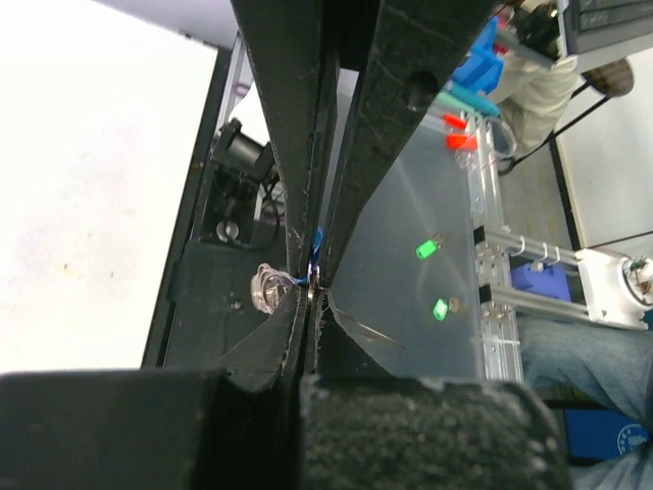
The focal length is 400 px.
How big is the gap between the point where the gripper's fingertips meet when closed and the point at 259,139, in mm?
348

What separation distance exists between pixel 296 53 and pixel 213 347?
0.466m

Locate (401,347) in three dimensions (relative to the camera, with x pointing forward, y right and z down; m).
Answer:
(0.615, 0.118, 0.150)

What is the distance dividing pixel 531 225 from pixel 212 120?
6.499ft

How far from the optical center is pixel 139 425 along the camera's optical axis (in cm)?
3.1

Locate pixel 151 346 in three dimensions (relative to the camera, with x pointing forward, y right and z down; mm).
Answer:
(476, -206, 116)

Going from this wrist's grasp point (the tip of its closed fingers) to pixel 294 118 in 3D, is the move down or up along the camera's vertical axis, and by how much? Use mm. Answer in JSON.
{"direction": "up", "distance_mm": 49}

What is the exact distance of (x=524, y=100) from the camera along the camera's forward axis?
4.593 feet

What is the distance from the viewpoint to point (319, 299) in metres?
0.126

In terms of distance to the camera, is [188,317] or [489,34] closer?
[188,317]

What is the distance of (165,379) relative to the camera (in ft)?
0.109

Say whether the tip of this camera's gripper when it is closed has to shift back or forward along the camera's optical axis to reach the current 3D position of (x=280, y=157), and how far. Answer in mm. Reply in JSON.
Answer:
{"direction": "back", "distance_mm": 43}

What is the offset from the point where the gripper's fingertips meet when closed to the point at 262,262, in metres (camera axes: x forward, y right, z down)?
(0.416, -0.082, 0.002)

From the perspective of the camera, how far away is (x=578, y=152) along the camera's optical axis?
2338 mm

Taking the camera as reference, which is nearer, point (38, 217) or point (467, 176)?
point (38, 217)

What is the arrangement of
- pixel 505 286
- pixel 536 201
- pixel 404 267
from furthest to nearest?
1. pixel 536 201
2. pixel 505 286
3. pixel 404 267

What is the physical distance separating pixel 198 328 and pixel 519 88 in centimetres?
127.5

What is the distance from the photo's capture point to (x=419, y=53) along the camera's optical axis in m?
0.080

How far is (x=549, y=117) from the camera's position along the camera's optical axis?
1448mm

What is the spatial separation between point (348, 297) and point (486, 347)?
10.70 inches

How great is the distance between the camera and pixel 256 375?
69 mm

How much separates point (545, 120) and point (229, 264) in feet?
4.586

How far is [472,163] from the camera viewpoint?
2.773ft

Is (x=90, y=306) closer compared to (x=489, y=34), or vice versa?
(x=90, y=306)

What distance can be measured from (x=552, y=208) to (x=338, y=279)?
2.108 m

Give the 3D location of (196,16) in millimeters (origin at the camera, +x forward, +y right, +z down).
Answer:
(673, -217, -394)

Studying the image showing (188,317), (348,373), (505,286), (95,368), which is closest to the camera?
(348,373)
